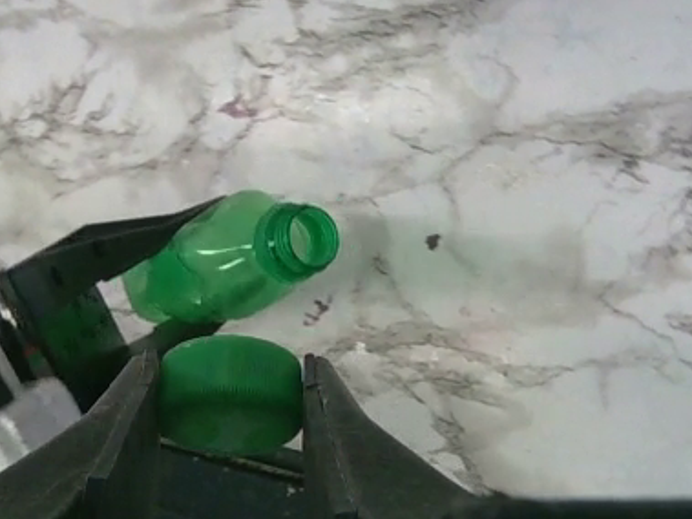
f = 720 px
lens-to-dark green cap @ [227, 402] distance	5.2 in.
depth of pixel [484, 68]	15.1 in.
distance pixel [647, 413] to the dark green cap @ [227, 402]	11.7 in.
